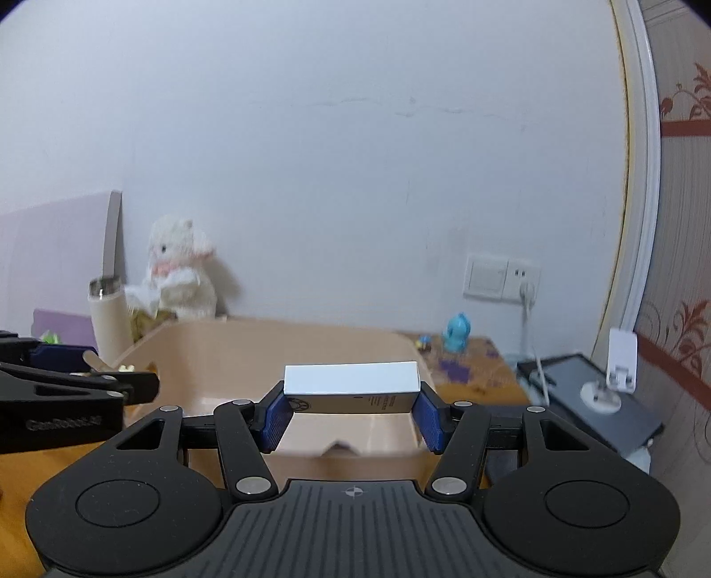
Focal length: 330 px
Question: Determine whether the white box or the wooden table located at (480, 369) is closer to the camera.
Answer: white box

Question: How much distance separates the camera from the wall socket (cm)? Roughly is fine. Number only.
Answer: 65

Question: I'm wondering how far the wooden table is from the white box located at (351, 383). [cm] Roughly is fine. Number only.
Answer: 49

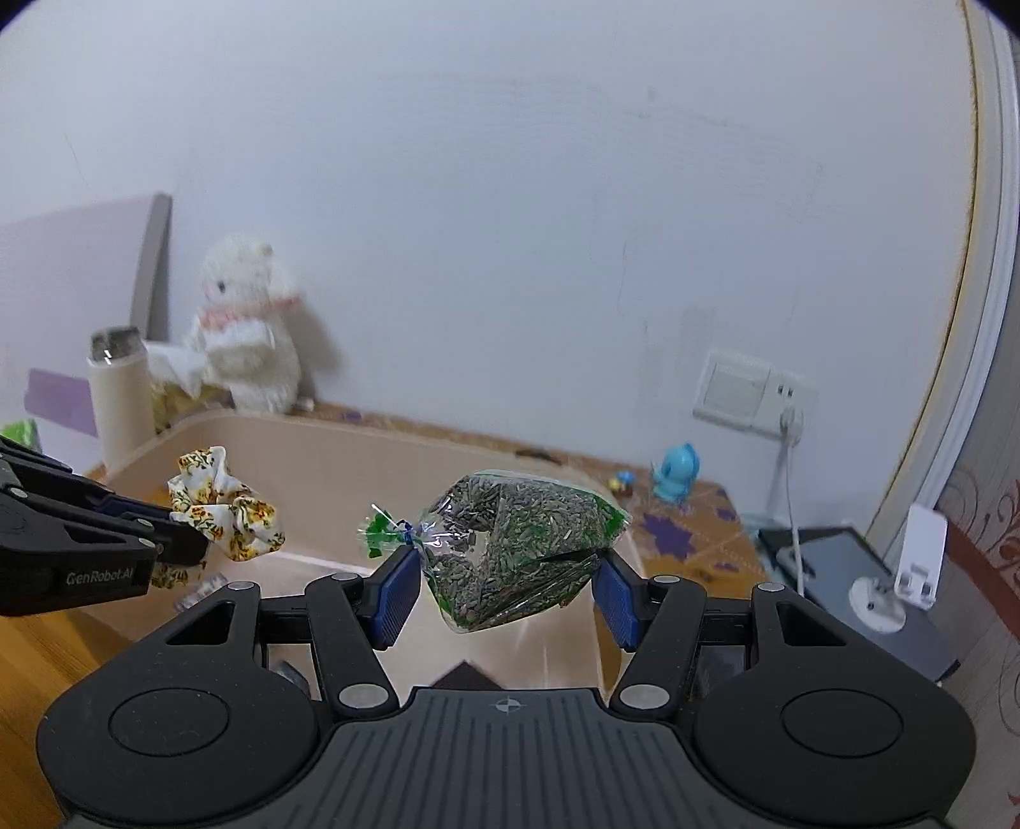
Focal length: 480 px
Question: Determine whether the scrunchie or the wall socket is closer to the camera.
Answer: scrunchie

Question: How much distance separates the camera from the blue figurine (cm)? Roughly is fine. Number only.
Answer: 53

Question: I'm wondering how far the blue figurine located at (679, 472) is from the wall socket located at (753, 389). [cm] Roughly is fine. Number only.
Answer: 16

